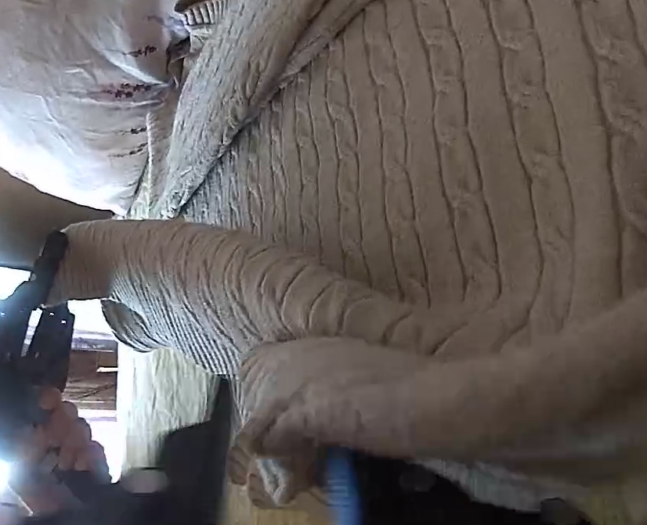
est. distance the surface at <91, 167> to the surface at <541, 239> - 0.543 m
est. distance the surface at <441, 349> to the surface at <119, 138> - 0.479 m
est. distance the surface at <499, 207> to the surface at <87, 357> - 3.077 m
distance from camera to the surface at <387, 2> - 0.157 m
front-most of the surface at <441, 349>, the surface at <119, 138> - the surface at <441, 349>
